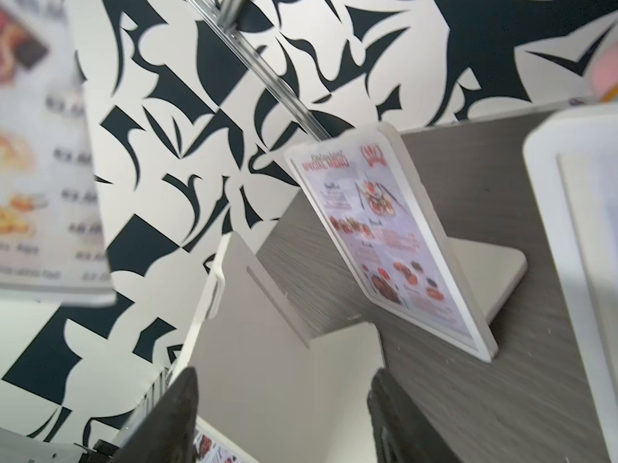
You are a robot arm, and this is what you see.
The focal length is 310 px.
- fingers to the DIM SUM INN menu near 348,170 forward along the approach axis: 18.4 centimeters
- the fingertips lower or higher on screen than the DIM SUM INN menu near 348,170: lower
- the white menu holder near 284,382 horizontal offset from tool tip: 1.2 centimeters left
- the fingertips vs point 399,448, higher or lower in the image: higher
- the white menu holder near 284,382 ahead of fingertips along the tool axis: 14.5 centimeters
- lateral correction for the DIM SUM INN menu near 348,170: right
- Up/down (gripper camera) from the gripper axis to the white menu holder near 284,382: down
